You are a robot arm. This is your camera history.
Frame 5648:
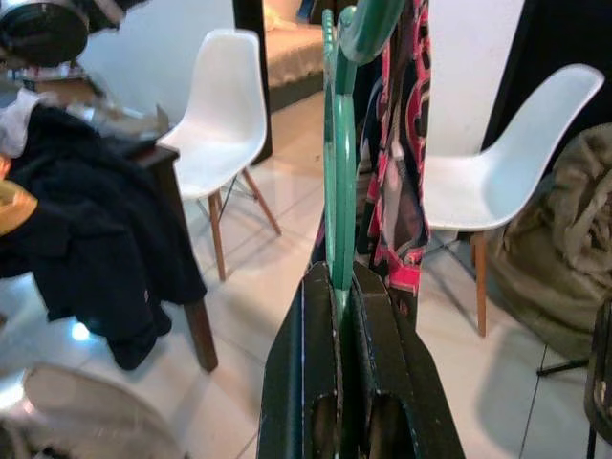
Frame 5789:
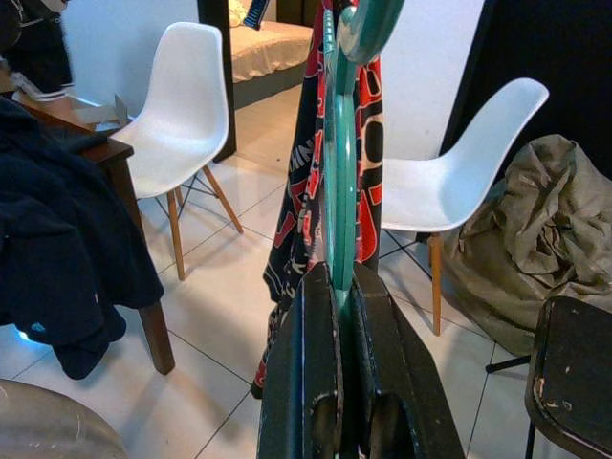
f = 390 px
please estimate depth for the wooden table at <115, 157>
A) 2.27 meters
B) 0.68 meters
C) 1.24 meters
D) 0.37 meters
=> B
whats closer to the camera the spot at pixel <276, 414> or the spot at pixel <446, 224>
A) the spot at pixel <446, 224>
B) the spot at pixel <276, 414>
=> B
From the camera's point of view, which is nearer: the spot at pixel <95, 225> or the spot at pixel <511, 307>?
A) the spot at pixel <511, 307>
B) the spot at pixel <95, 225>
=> B
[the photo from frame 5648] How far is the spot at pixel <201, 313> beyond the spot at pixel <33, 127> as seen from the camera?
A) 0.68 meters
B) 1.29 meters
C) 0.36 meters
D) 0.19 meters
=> C
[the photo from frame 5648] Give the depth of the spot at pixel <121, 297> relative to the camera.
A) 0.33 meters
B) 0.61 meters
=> B
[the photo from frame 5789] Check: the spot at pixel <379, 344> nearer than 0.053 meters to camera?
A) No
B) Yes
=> A
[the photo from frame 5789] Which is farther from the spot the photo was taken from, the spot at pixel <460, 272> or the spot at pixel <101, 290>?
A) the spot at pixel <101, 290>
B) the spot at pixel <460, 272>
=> B
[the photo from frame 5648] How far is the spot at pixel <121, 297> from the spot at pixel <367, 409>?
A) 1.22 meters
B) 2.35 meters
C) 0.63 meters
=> C
